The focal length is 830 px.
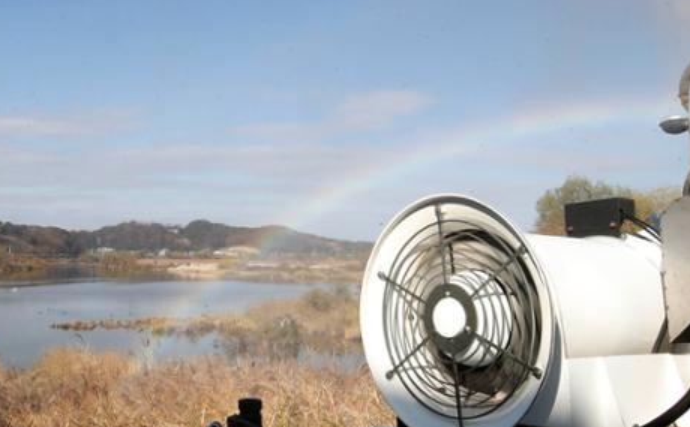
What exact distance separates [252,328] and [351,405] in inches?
230

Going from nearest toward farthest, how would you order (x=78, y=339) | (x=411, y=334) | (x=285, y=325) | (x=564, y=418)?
(x=564, y=418), (x=411, y=334), (x=78, y=339), (x=285, y=325)

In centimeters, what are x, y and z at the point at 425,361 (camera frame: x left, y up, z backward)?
(-28, -51, -285)

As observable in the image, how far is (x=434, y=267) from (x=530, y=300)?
498mm

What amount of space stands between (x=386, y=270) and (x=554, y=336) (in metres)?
0.77

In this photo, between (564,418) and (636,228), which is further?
(636,228)

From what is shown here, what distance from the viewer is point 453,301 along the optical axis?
2642 millimetres

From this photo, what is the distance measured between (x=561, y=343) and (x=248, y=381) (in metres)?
5.36

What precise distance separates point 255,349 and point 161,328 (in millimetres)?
2444

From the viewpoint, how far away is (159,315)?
13.6 meters

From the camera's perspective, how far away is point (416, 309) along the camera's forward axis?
9.51 feet

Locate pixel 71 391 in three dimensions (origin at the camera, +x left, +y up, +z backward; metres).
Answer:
(2.57, -1.68, -7.81)

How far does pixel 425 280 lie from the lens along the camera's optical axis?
294 cm

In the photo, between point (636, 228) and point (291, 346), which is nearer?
point (636, 228)

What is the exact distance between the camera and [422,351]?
9.35ft

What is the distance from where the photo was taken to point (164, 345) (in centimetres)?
980

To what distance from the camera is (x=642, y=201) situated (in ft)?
34.7

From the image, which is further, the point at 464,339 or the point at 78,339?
the point at 78,339

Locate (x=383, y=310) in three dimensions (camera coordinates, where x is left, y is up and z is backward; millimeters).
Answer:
(-138, -353, -2988)

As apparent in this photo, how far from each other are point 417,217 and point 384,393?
62cm

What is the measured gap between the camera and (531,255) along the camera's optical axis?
2.41 meters

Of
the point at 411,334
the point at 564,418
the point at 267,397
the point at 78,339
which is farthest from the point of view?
the point at 78,339

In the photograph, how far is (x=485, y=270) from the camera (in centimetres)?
277
